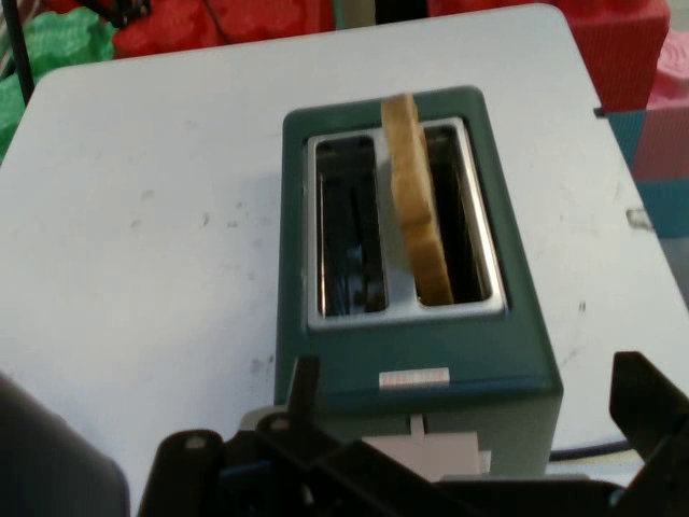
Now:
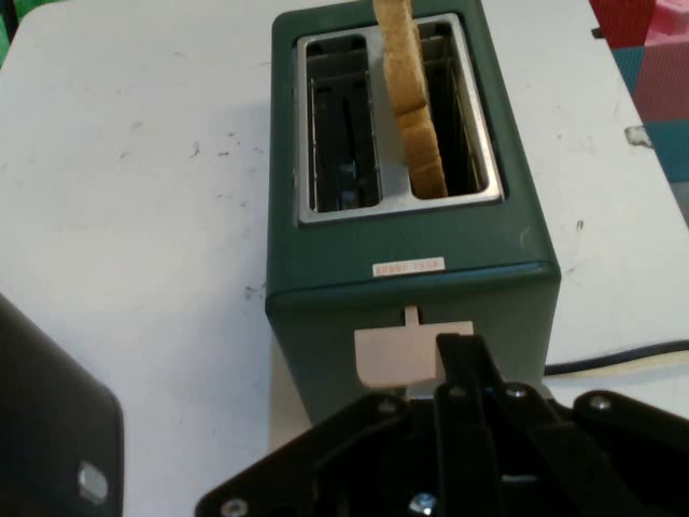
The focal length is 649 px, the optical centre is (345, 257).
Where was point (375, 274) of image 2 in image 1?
[381, 383]
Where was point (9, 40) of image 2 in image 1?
[24, 103]
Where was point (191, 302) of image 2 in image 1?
[198, 377]
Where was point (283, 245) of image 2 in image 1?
[292, 350]
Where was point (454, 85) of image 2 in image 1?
[459, 186]
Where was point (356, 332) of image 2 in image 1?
[363, 438]
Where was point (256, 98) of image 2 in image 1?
[266, 169]
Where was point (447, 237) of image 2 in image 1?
[451, 348]
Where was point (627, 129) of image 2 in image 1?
[628, 212]
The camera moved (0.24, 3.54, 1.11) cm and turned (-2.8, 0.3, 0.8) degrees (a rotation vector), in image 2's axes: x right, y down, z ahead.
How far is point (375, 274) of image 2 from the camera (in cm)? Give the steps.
Same point in image 1: (381, 383)
Lens distortion: small
With the camera's turn undone = (381, 383) rotated by (2.8, -0.3, -0.8) degrees = (379, 350)
Parallax in y = 350 - 274 = 76 px
Pixels from centre = 350 - 257 = 93 px
Depth = (focal length * move down - pixels from centre * move ahead) / parallax = (649 * 3.54 - 93 * 1.11) / 76 = (2297.46 - 103.23) / 76 = 2194.23 / 76 = 28.9 cm
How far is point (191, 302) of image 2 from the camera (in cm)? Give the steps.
Same point in image 1: (198, 377)
Lens distortion: small
With the camera's turn undone = (198, 377) rotated by (2.8, -0.3, -0.8) degrees = (197, 347)
Parallax in y = 347 - 302 = 45 px
Pixels from centre = 347 - 257 = 90 px
Depth = (focal length * move down - pixels from centre * move ahead) / parallax = (649 * 3.54 - 90 * 1.11) / 45 = (2297.46 - 99.9) / 45 = 2197.56 / 45 = 48.8 cm
